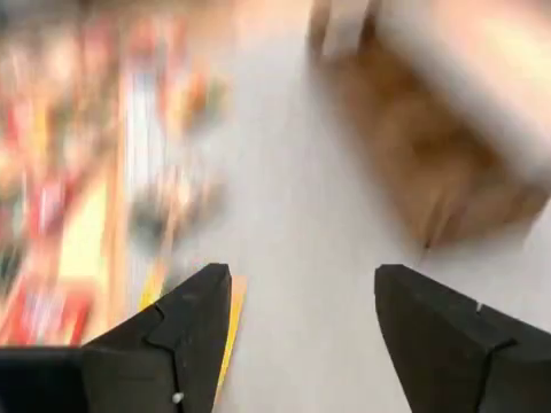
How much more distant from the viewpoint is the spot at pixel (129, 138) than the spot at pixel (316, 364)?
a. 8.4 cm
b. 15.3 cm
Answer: b
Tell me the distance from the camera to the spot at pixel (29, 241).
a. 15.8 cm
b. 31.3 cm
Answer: b
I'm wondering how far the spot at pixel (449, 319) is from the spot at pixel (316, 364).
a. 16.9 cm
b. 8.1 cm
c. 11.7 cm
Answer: a
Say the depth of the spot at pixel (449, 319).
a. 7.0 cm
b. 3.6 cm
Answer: a
